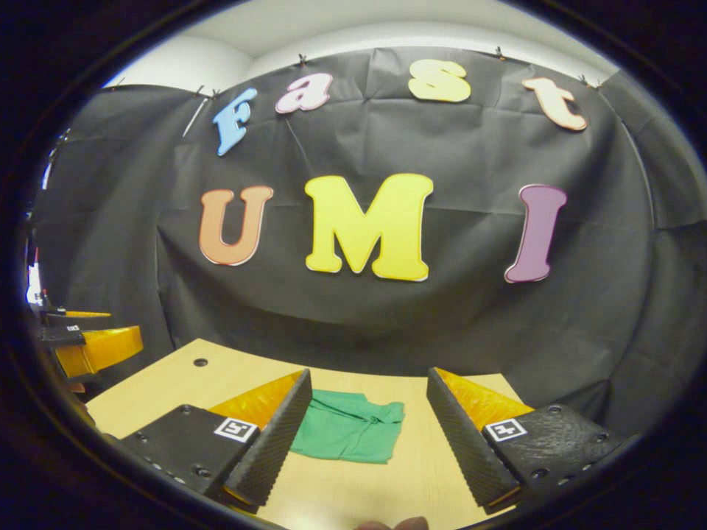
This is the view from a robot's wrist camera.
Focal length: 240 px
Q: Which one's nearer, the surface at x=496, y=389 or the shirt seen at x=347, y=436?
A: The shirt seen at x=347, y=436 is closest.
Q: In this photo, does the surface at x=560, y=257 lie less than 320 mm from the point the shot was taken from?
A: no
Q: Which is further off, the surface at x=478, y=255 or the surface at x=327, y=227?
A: The surface at x=327, y=227 is deeper.
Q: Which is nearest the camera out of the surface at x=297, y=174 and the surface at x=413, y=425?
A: Closer: the surface at x=413, y=425
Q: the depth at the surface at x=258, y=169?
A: About 693 mm.
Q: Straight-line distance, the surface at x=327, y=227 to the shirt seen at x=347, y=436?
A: About 604 mm apart.
